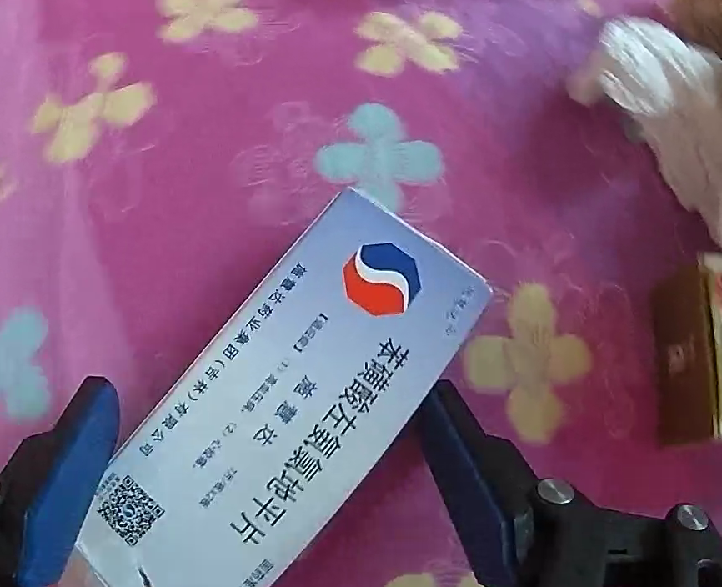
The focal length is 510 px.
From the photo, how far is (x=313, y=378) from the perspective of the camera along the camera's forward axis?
0.362 feet

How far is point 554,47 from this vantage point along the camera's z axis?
0.177 metres

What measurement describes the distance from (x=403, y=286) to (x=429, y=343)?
0.015 metres

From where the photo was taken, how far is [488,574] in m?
0.076

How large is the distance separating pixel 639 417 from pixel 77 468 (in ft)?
0.470

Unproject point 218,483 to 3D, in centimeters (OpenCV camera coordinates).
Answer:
(-2.9, 4.1, 10.1)

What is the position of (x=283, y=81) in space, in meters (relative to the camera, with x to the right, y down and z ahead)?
(-0.024, -0.070, 0.159)

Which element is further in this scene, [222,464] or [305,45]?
[305,45]

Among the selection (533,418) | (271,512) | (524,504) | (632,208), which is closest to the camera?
(524,504)

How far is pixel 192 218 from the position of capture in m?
0.140

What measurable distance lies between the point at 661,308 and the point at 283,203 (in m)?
0.121

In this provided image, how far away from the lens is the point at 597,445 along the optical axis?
12.8 centimetres

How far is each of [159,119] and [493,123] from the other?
0.361 feet

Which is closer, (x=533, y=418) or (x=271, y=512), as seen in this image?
(x=271, y=512)

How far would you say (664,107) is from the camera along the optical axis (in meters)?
0.137

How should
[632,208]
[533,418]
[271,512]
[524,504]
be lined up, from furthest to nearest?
[632,208] → [533,418] → [271,512] → [524,504]

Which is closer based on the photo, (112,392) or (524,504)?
(524,504)

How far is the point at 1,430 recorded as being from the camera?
0.372 ft

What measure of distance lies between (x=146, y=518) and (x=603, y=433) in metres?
0.118

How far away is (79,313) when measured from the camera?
0.127 m

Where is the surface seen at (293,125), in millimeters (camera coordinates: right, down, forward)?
(-20, -52, 153)

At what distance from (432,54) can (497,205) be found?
63 millimetres

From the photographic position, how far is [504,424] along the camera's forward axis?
0.422 feet
